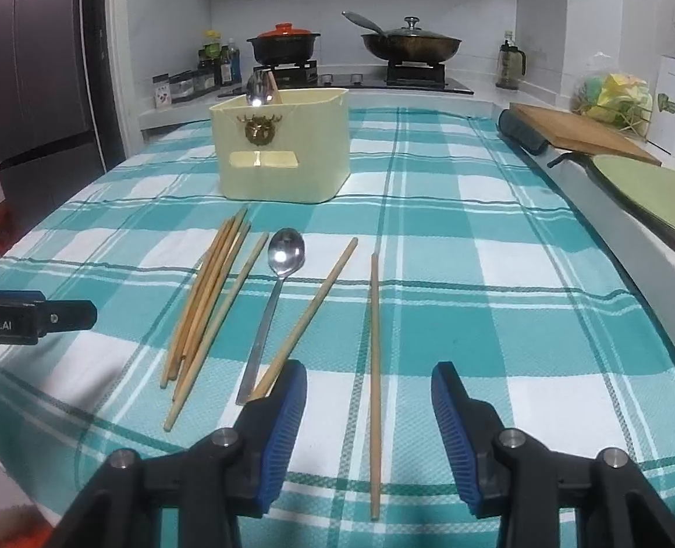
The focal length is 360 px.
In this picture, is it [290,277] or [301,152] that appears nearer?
[290,277]

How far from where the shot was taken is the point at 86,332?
25.8 centimetres

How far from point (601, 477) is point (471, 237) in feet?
1.051

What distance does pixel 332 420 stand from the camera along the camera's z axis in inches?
7.68

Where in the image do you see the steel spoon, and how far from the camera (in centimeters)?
(287, 252), 31.6 centimeters

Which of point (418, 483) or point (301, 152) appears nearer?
point (418, 483)

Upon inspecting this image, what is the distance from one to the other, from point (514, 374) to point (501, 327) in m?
0.045

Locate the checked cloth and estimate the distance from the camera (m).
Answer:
[519,278], 0.289 m

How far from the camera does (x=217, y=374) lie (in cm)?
22.6

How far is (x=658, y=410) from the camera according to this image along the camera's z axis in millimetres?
157

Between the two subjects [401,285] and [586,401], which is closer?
[586,401]

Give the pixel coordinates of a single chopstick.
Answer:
[375,384]

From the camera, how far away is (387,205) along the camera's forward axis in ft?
1.362

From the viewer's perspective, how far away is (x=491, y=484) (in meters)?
0.060

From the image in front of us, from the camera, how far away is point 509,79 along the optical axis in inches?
41.87

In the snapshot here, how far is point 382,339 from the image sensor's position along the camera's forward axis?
0.246 metres

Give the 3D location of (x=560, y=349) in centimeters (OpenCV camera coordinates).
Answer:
(16.0, 5.5, 21.9)

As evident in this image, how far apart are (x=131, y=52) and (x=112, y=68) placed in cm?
8.1

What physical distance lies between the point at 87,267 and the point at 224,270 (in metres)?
0.192

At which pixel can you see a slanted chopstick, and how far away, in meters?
[306, 319], 0.261 meters

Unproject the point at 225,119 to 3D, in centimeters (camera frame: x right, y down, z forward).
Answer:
(-13.7, -18.4, 38.7)

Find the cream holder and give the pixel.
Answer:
[286, 150]
